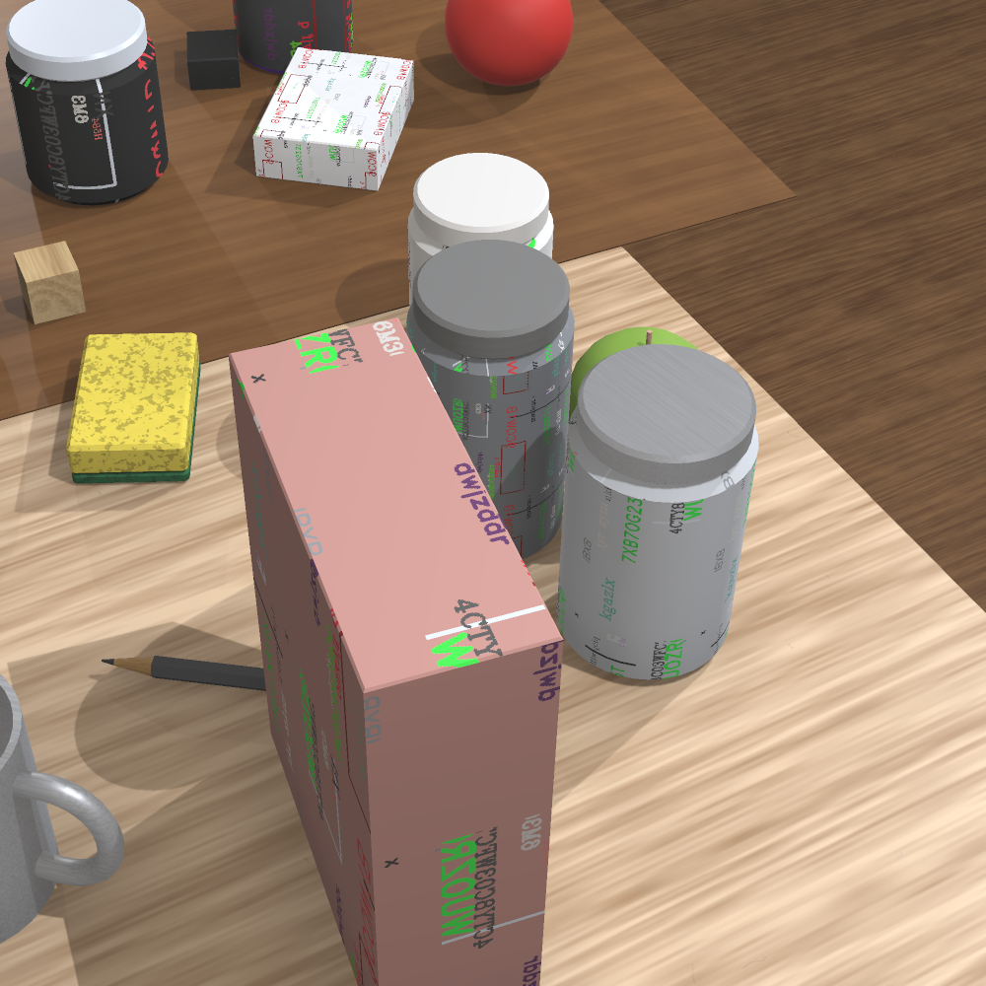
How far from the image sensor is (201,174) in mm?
1040

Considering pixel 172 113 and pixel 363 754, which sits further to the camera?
pixel 172 113

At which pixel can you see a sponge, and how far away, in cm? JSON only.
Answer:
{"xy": [135, 408], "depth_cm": 85.8}

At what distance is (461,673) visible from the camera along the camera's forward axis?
0.512 metres

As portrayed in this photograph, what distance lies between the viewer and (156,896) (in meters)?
0.694

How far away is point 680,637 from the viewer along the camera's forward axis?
0.752 metres

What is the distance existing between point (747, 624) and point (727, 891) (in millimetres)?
141

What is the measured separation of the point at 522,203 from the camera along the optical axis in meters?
0.857

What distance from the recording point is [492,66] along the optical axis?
107.8 cm

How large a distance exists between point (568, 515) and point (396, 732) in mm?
234

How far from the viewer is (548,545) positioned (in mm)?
833

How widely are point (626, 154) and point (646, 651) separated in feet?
1.337

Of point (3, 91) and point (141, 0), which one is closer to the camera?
point (3, 91)

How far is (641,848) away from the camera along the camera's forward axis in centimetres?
71.4

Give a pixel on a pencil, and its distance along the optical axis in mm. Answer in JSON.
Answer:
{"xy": [194, 671], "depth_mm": 764}

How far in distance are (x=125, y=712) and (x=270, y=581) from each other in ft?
0.511

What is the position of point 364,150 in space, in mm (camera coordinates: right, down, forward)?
(-73, -194, 1012)

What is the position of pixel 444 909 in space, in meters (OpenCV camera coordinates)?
(-0.016, 0.138, 0.594)

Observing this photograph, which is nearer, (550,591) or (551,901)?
(551,901)
